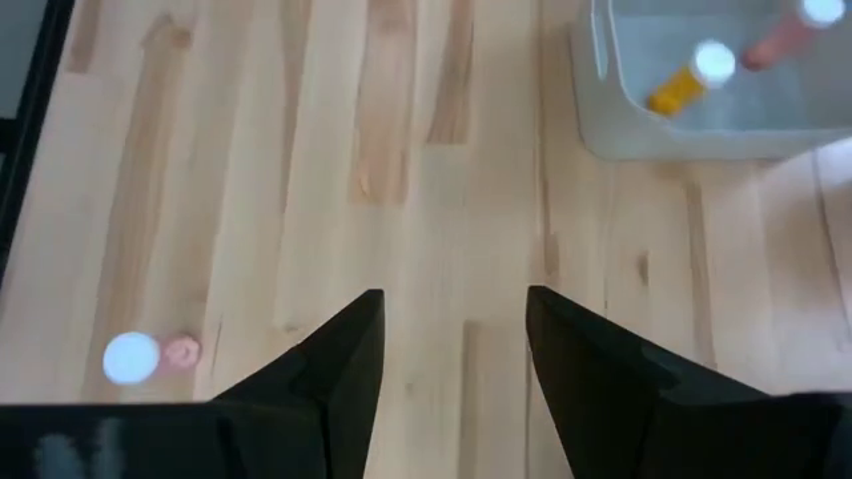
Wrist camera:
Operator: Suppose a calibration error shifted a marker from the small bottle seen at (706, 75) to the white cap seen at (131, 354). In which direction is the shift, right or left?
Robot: Left.
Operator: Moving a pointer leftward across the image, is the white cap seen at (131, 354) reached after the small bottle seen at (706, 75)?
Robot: Yes.
